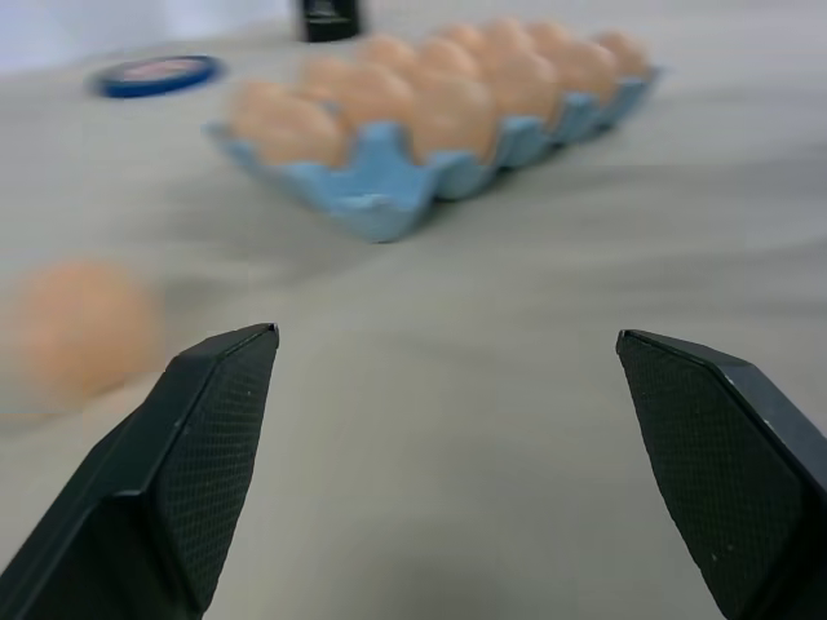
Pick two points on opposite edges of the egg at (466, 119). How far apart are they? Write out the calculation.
Actual size: about 4.1 cm
Opposite edges: (411, 119), (496, 119)
Size in the image = 496 - 411 = 85 px
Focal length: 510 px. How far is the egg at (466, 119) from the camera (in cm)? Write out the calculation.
Distance = focal length * actual size / size in the image = 510 * 4.1 / 85 = 24.6 cm
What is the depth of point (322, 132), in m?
0.23
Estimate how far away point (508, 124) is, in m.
0.23
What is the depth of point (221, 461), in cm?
7.3
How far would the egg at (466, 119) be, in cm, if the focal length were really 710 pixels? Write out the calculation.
Distance = focal length * actual size / size in the image = 710 * 4.1 / 85 = 34.2 cm
